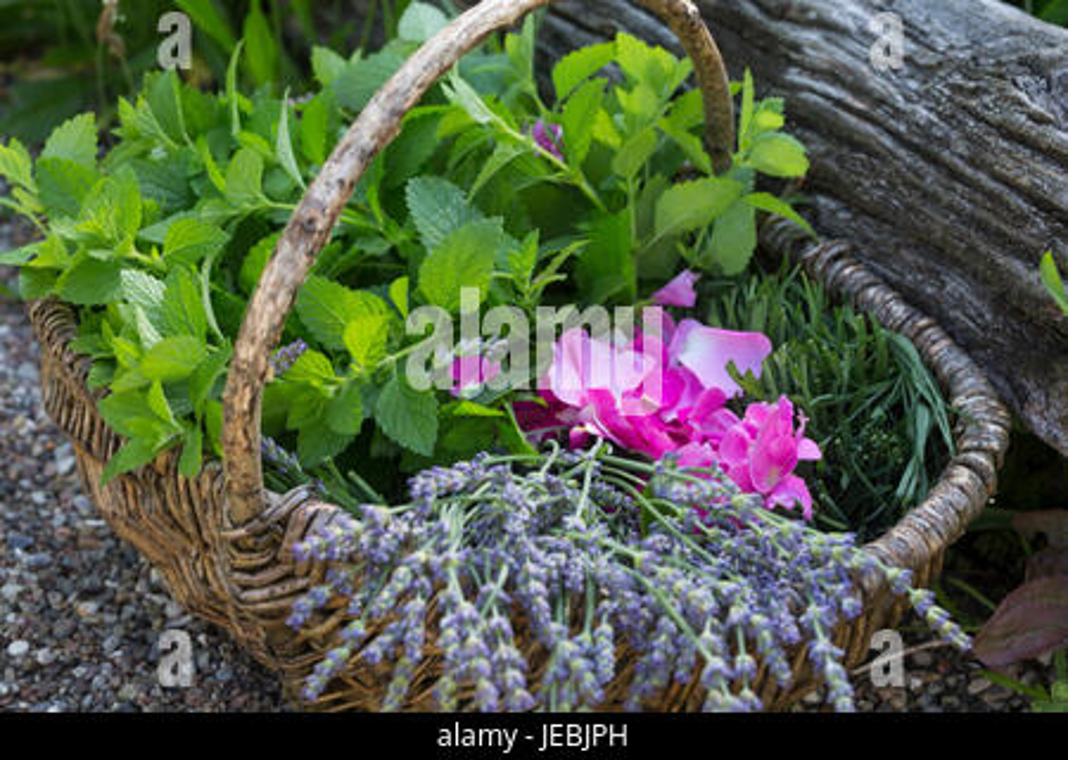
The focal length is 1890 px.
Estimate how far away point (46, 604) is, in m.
0.910
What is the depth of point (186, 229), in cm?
80.6
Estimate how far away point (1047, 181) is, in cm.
83.2
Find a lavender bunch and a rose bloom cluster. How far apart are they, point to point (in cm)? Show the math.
Lavender bunch: at (585, 583), depth ≈ 73.2 cm
Rose bloom cluster: at (677, 402), depth ≈ 84.4 cm
Offset in the image plane ≈ 8.2 cm
Depth offset = 84.4 - 73.2 = 11.2 cm
Total distance = sqrt(offset in the image plane^2 + depth offset^2) = sqrt(8.2^2 + 11.2^2) = 13.9 cm
